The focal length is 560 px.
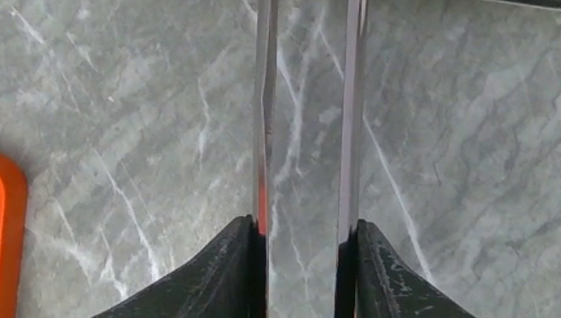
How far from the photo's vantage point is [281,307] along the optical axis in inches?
8.74

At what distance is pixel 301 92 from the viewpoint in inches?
8.48

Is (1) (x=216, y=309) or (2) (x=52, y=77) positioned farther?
(2) (x=52, y=77)

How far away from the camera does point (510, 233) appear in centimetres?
21.7

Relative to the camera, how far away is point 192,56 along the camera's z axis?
21.6 centimetres

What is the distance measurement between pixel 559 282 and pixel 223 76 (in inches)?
6.25

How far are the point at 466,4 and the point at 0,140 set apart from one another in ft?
0.611

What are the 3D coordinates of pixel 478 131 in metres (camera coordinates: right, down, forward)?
(0.079, -0.011, 0.214)

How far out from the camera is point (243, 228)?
0.132 meters

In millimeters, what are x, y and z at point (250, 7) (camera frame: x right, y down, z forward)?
(-11, -58, 214)

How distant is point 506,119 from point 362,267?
0.136 m

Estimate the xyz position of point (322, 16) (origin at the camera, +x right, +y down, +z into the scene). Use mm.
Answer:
(17, -55, 213)

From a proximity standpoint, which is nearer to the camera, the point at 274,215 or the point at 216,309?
the point at 216,309

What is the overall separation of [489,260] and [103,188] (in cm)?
15.5

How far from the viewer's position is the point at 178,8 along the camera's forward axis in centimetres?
21.5

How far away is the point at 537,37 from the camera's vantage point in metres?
0.211

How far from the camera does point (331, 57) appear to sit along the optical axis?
0.214m

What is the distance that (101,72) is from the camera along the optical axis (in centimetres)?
21.7

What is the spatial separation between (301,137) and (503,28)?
0.090 meters

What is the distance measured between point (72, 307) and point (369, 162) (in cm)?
13.0
